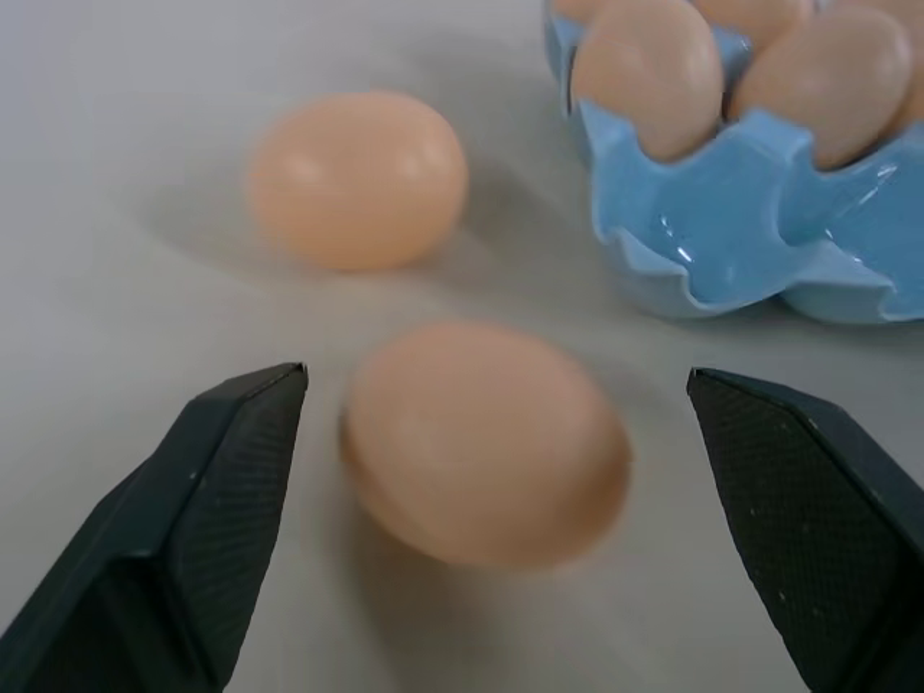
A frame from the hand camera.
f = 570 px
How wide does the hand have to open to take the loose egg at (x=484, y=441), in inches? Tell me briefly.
The width across the loose egg at (x=484, y=441) works out to 1.8 inches.
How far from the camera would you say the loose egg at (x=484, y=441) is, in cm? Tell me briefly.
The camera sees the loose egg at (x=484, y=441) at a depth of 8.0 centimeters.
